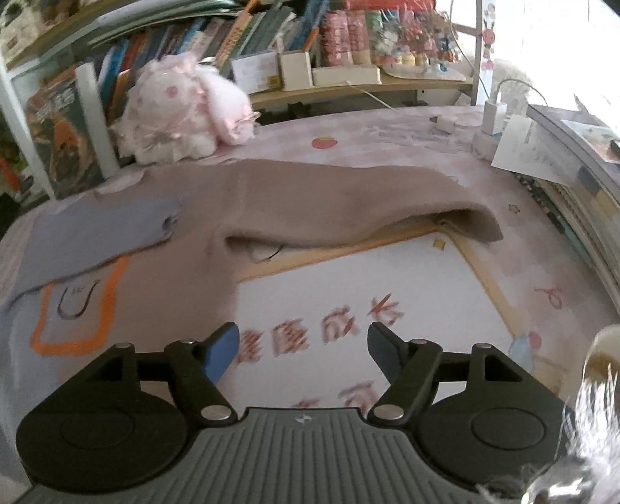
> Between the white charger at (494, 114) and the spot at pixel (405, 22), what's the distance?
Around 27.2 centimeters, point to point.
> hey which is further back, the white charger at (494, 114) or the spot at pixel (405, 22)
The farther one is the spot at pixel (405, 22).
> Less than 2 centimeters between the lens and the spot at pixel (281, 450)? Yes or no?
no
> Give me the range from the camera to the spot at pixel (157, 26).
35.6 centimeters from the camera.
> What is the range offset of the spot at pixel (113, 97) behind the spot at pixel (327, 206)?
Close to 12.1 centimeters.
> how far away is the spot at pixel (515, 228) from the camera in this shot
About 26.0 centimeters.
